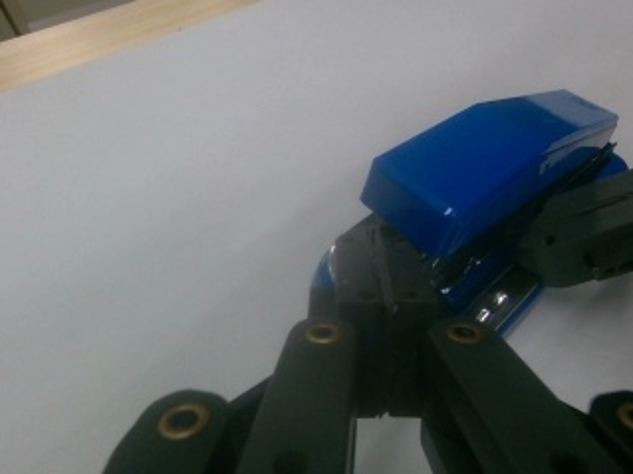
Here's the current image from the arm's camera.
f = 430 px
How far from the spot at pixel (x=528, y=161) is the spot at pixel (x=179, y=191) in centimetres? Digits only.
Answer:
12.6
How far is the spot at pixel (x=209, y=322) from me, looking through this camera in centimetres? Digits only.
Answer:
13.6
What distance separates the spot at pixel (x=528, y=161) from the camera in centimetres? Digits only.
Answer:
10.0
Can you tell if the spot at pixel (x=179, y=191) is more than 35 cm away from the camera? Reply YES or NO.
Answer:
NO.
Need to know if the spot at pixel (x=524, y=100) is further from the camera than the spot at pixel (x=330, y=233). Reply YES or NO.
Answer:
NO.
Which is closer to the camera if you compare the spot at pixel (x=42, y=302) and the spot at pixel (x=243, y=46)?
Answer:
spot at pixel (x=42, y=302)
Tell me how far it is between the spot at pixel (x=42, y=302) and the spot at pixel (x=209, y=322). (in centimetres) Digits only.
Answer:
5.6
